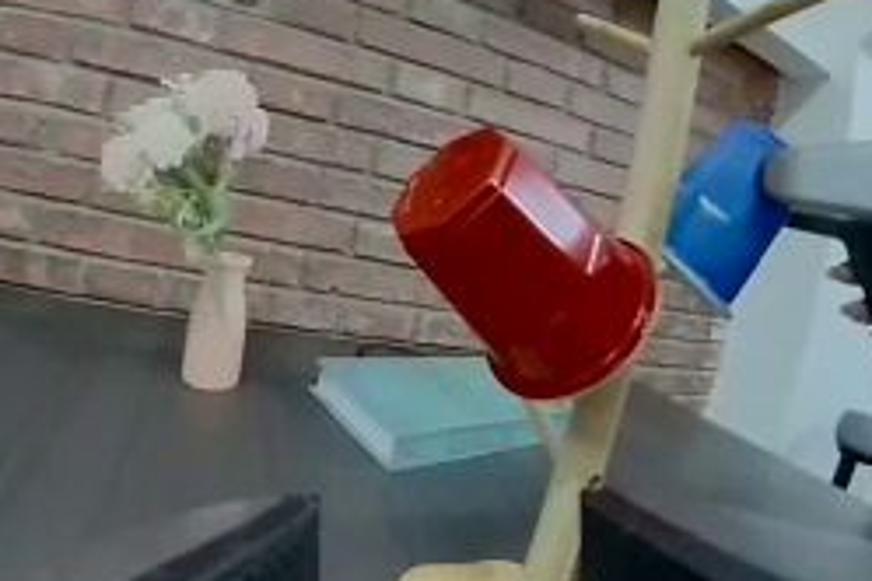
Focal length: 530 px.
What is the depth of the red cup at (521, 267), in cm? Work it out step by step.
True size ≈ 4.9 cm
Edge pixels: (469, 320), (578, 211)
Size in the image = √((578 − 469)² + (320 − 211)²) = 154 px
Depth = focal length × true size / size in the image = 530 × 4.9 / 154 = 16.9 cm
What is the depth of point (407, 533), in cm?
33.2
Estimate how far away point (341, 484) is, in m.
0.375
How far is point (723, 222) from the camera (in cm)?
20.7
